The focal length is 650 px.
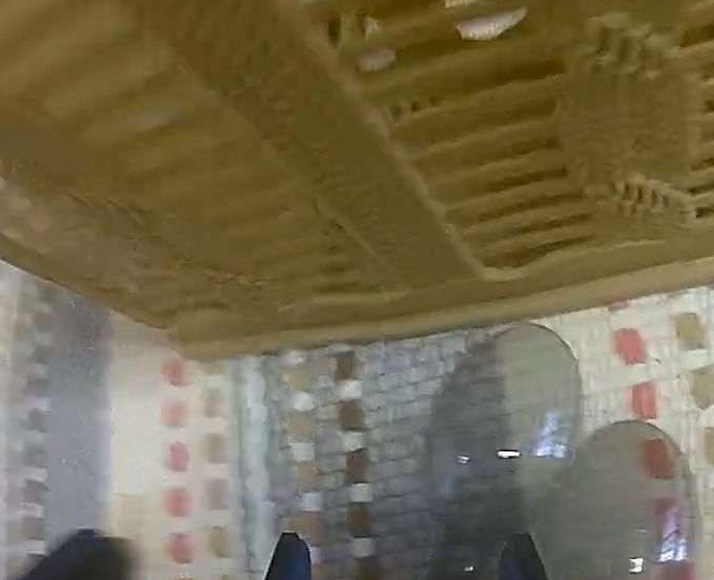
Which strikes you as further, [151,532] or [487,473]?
[151,532]

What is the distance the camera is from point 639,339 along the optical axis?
133mm

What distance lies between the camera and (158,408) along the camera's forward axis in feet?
0.615

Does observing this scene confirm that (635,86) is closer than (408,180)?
Yes

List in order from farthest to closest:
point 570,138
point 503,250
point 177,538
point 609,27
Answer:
point 177,538 → point 503,250 → point 570,138 → point 609,27

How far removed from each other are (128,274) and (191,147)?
56mm

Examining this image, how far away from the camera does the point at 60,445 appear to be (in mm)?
203

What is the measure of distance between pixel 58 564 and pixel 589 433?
0.144 m

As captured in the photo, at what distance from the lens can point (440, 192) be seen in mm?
105

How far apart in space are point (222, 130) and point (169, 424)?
0.118m

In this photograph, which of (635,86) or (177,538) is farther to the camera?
(177,538)

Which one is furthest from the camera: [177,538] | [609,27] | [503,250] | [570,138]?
[177,538]

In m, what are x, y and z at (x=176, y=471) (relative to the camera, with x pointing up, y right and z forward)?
(-0.051, -0.053, 0.176)

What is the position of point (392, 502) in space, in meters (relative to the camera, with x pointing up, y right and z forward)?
(-0.049, 0.008, 0.144)

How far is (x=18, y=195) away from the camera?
0.345 ft

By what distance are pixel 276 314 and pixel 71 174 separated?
0.069 meters

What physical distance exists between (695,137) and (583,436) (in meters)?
0.070

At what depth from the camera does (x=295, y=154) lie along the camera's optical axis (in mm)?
96

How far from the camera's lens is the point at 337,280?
5.45 inches

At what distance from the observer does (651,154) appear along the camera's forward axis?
95 millimetres

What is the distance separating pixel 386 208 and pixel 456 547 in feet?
0.250

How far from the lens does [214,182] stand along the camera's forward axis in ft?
0.337

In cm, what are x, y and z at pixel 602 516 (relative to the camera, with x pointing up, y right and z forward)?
(-4.7, 5.2, 12.2)
